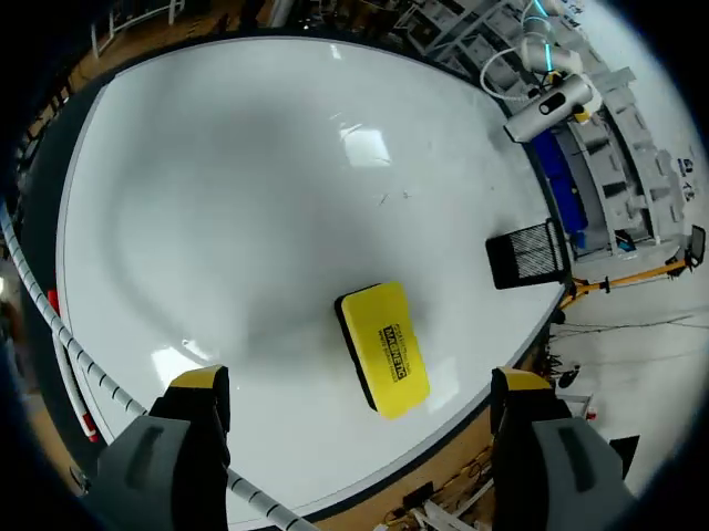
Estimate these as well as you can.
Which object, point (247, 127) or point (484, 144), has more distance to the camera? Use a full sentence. Between point (247, 127) and point (484, 144), the one lying at greater depth is point (484, 144).
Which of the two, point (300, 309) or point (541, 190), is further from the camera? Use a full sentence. As for point (300, 309) and point (541, 190), the farther away is point (541, 190).
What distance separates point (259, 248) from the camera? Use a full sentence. The distance between the lens and point (259, 248) is 16.3cm.
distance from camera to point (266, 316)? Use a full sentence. Point (266, 316) is at a depth of 15.8cm.
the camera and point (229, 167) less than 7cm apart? no
